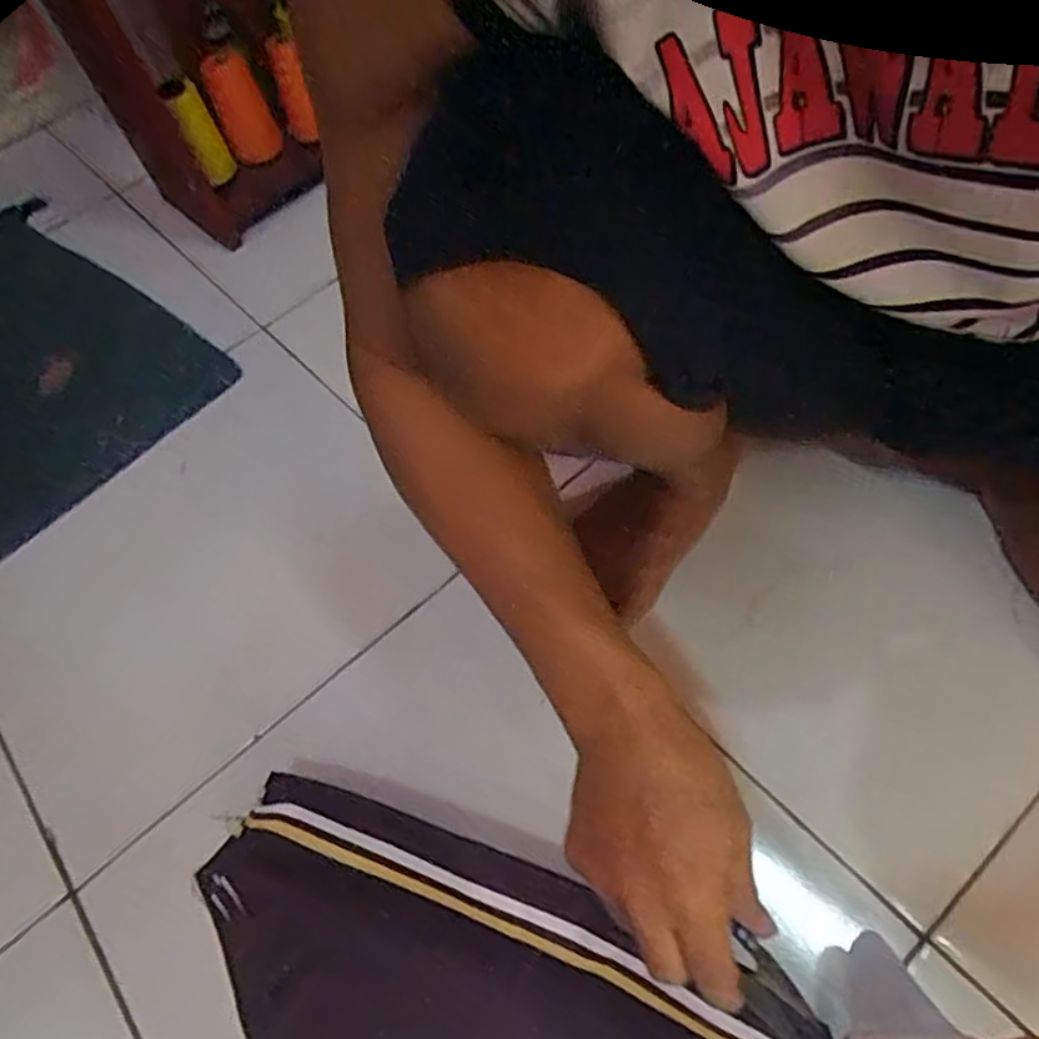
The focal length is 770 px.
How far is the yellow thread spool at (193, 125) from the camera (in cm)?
83.7
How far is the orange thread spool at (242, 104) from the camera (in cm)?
87.6
